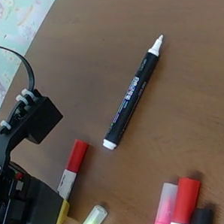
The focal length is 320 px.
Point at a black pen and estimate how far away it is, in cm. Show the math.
Pixel: (132, 92)
Edges: (107, 148), (162, 34)
Size in the image = √((162 - 107)² + (148 - 34)²) = 127 px
True size ≈ 14.0 cm
Depth = focal length × true size / size in the image = 320 × 14.0 / 127 = 35.3 cm
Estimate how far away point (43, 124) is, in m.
0.317
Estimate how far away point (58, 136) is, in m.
0.423
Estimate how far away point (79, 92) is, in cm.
42.4
